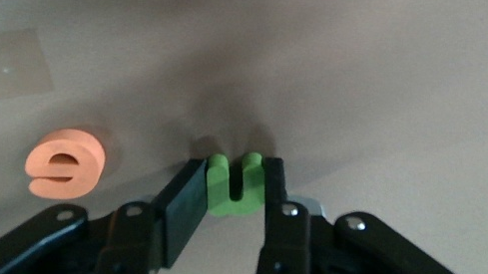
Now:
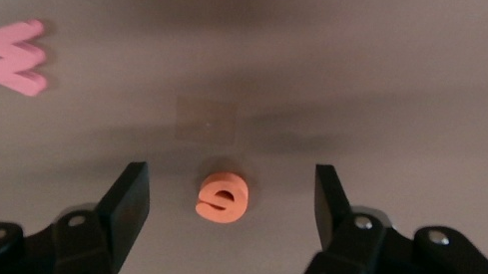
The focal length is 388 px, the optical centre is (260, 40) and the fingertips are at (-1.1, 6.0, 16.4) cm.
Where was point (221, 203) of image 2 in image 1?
[64, 172]
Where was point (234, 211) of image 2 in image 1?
[84, 180]
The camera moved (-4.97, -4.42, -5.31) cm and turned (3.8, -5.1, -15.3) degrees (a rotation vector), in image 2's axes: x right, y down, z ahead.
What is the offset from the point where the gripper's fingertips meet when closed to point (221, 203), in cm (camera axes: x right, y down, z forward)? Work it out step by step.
Same point in image 1: (64, 172)
Lens distortion: small
Corrected for the turn = (64, 172) rotated by (-3.8, 5.1, 15.3) degrees = (72, 143)
Parallax in x = 72 − 221 = -149 px
Pixels from centre = 72 − 260 = -188 px
Depth = (focal length × move right − pixels from centre × move ahead) / parallax = (388 × (-4.97) − (-188) × (-5.31)) / (-149) = (-1928.36 − 998.28) / (-149) = -2926.64 / (-149) = 19.6 cm
Right of the camera = (x − centre x) × depth / focal length = (221 − 260) × 19.6 / 388 = -2.0 cm
Down from the camera = (y − centre y) × depth / focal length = (203 − 40) × 19.6 / 388 = 8.2 cm
Offset = (right, down, depth) − fingertips = (-2.0, 8.2, 19.6) − (-1.1, 6.0, 16.4) = (-0.9, 2.2, 3.2) cm
Between the fingers? no
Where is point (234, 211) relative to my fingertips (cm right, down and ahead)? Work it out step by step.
Same point in image 1: (84, 180)
Lens distortion: small
Corrected for the turn = (84, 180) rotated by (-3.8, 5.1, 15.3) degrees = (87, 157)
Parallax in x = 87 − 234 = -147 px
Pixels from centre = 87 − 260 = -173 px
Depth = (focal length × move right − pixels from centre × move ahead) / parallax = (388 × (-4.97) − (-173) × (-5.31)) / (-147) = (-1928.36 − 918.63) / (-147) = -2846.99 / (-147) = 19.4 cm
Right of the camera ≈ -1.3 cm
Down from the camera ≈ 8.7 cm
Offset = (right, down, depth) − fingertips = (-1.3, 8.7, 19.4) − (-1.1, 6.0, 16.4) = (-0.2, 2.7, 3.0) cm
Between the fingers? no
